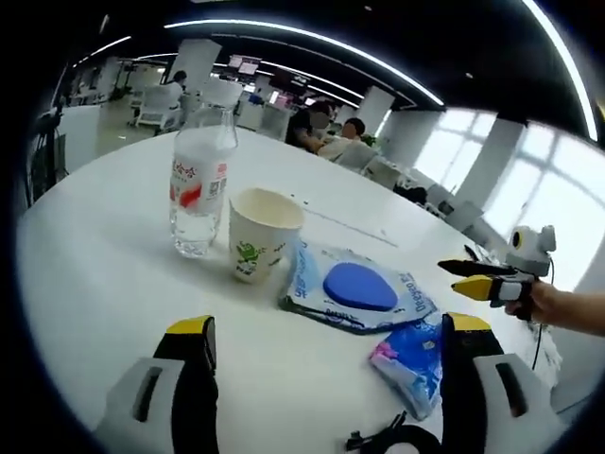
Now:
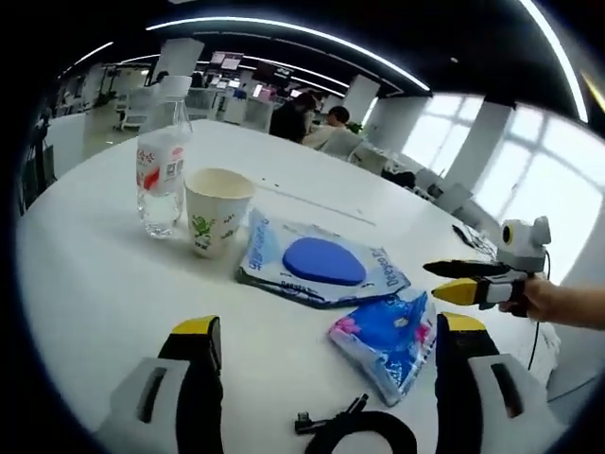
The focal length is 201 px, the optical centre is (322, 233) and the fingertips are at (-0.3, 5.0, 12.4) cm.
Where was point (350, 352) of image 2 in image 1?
[389, 375]
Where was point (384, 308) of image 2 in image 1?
[413, 332]
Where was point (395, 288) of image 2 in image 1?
[423, 313]
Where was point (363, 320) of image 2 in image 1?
[397, 344]
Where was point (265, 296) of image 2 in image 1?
[310, 323]
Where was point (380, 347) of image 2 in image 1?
[417, 369]
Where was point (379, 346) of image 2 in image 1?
[416, 368]
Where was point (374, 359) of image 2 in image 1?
[412, 380]
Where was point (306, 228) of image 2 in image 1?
[341, 252]
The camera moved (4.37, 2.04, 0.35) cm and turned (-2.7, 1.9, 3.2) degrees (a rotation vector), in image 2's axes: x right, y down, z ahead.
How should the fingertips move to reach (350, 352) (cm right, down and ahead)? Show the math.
Same point in image 1: (389, 375)
Lens distortion: too large to triangulate
Depth ≈ 15.9 cm
Right of the camera ≈ 2.6 cm
Down from the camera ≈ 10.8 cm
From the fingertips = (right, down, depth) − fingertips = (2.6, 10.8, 15.9) − (-0.3, 5.0, 12.4) = (2.9, 5.8, 3.5) cm
If I closed now, would that point be between the fingertips? no
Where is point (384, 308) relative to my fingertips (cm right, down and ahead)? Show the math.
Same point in image 1: (413, 332)
Lens distortion: too large to triangulate
Depth ≈ 22.3 cm
Right of the camera ≈ 7.5 cm
Down from the camera ≈ 9.1 cm
From the fingertips = (right, down, depth) − fingertips = (7.5, 9.1, 22.3) − (-0.3, 5.0, 12.4) = (7.8, 4.1, 9.9) cm
If I closed now, would that point be between the fingertips? no
